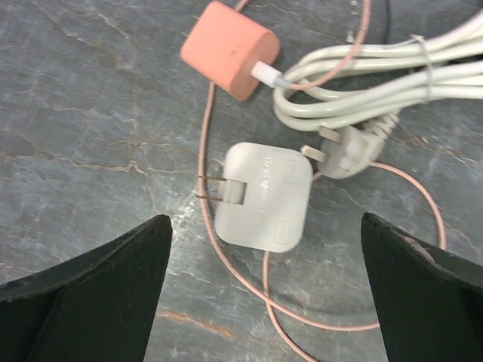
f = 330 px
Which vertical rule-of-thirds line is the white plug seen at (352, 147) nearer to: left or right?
right
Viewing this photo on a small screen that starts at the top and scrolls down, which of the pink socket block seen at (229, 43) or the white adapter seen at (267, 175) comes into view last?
the white adapter
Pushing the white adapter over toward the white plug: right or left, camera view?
right
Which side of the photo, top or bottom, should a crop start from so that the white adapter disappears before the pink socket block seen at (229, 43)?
bottom
